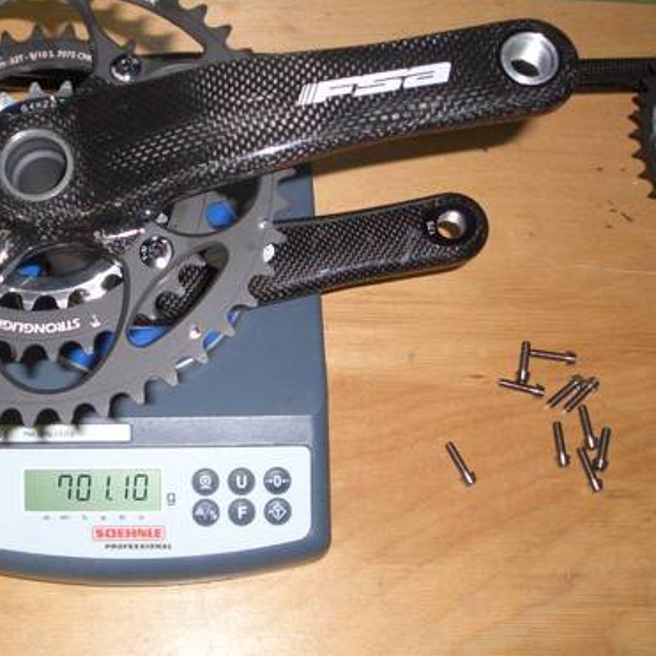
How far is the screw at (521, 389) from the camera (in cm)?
59.5
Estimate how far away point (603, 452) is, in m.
0.578
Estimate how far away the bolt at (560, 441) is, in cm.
57.8
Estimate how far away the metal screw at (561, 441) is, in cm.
57.8
